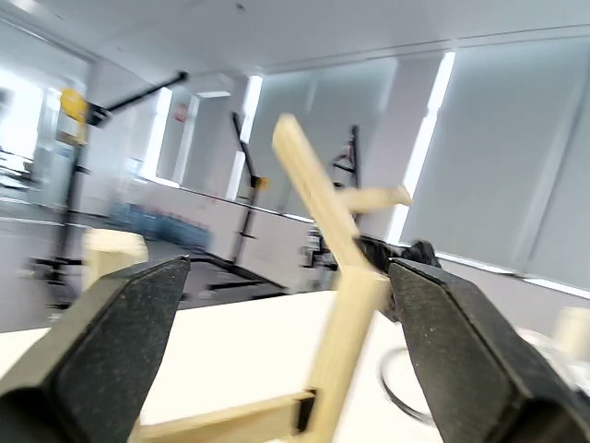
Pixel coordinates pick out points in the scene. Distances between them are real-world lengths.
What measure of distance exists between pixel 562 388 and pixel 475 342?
0.02 metres

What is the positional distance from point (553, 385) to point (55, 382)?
0.327ft

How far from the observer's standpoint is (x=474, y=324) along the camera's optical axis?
6.0 cm

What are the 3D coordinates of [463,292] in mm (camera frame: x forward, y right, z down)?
(67, 40, 12)

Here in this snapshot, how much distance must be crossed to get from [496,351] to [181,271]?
89mm

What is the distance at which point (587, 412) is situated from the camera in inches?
1.90

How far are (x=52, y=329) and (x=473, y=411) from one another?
0.312 ft

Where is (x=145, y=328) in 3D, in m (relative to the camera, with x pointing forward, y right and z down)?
(0.075, -0.040, 0.023)

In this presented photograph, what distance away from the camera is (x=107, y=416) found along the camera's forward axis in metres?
0.07

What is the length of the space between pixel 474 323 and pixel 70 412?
0.09 m

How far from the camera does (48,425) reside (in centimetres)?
6.2

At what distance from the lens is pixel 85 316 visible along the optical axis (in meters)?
0.06

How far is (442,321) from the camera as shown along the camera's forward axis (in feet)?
0.22

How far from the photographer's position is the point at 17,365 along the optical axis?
62 mm

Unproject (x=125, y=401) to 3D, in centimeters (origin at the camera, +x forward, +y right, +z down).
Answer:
(7.0, -4.2, 4.0)

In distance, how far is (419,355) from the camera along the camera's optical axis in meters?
0.08

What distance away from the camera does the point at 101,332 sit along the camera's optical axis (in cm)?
6.1
